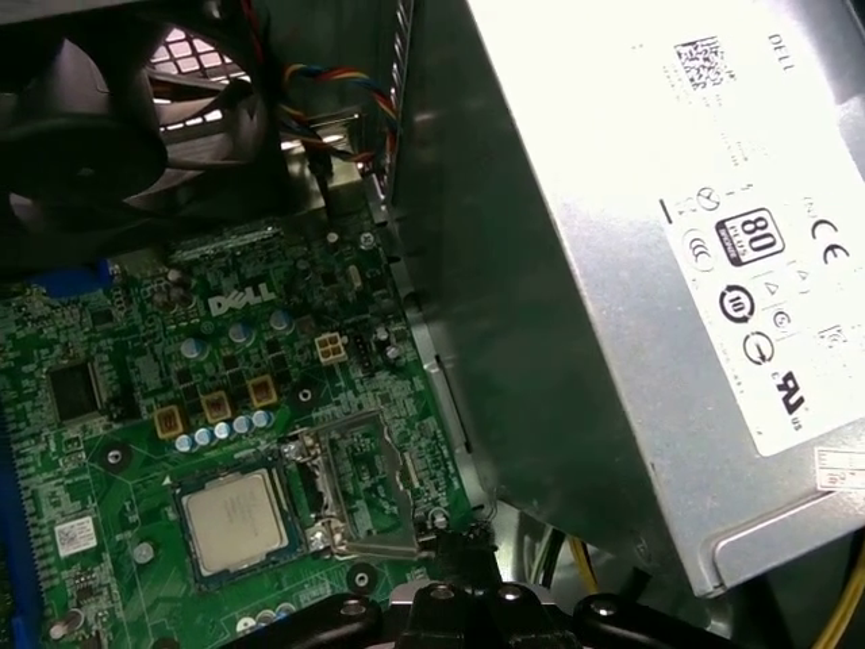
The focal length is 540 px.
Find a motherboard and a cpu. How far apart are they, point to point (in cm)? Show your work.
Motherboard: pixel (123, 448), depth: about 20.6 cm
Cpu: pixel (237, 522), depth: about 20.0 cm
Offset across the image: about 5.3 cm
Depth offset = 20.6 - 20.0 = 0.6 cm
Total distance = sqrt(offset across the image^2 + depth offset^2) = sqrt(5.3^2 + 0.6^2) = 5.3 cm
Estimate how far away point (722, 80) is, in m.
0.10
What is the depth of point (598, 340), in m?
0.09
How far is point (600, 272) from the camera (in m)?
0.09
